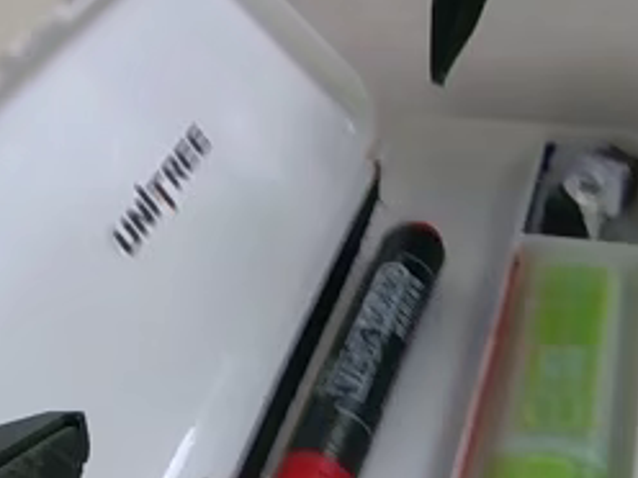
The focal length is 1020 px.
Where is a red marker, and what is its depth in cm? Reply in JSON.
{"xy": [340, 417], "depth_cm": 24.5}
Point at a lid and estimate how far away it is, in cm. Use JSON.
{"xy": [106, 237], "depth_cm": 25.1}
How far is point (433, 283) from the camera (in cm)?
29.1
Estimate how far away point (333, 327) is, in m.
0.283
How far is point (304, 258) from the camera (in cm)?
29.6
